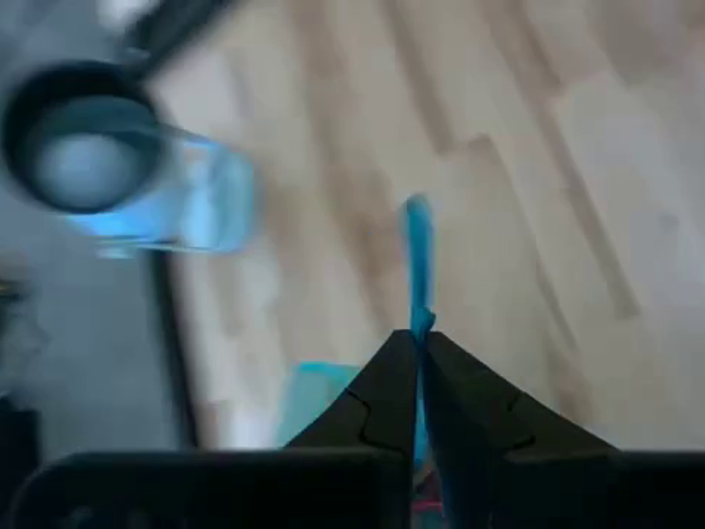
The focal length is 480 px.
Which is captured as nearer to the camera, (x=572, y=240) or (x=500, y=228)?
(x=572, y=240)

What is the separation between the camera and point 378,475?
35 mm

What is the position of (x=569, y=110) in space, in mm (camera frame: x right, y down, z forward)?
(143, -101, 305)

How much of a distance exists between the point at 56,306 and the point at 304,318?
2.423 meters

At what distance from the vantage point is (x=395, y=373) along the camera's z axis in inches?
3.20

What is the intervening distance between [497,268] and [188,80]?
0.407 m

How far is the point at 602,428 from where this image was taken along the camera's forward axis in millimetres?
277

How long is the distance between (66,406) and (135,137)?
2351 mm

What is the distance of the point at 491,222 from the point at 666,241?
0.107 m

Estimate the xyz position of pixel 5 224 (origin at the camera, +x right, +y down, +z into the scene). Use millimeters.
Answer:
(-1961, -228, 2769)

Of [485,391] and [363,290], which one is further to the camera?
[363,290]

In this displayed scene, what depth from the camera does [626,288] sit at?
0.909 ft

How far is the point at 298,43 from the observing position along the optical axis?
0.446 m

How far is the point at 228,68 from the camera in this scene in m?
0.498

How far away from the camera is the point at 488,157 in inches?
13.14

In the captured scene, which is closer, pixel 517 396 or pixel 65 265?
pixel 517 396

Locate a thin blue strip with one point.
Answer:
(417,257)

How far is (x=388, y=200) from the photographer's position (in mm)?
377
